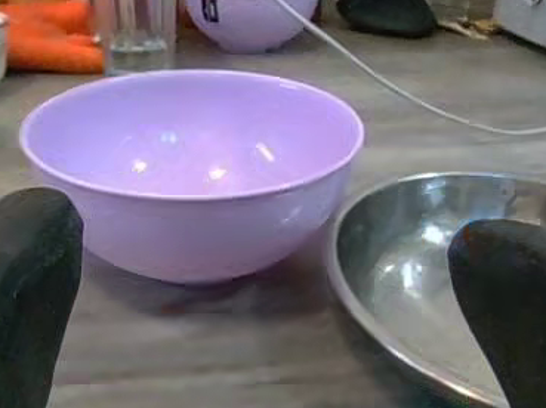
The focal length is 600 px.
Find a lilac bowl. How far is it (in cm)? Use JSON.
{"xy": [200, 173], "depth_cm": 30.3}
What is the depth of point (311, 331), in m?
0.23
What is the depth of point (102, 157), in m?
0.29
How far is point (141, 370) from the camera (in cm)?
21.4
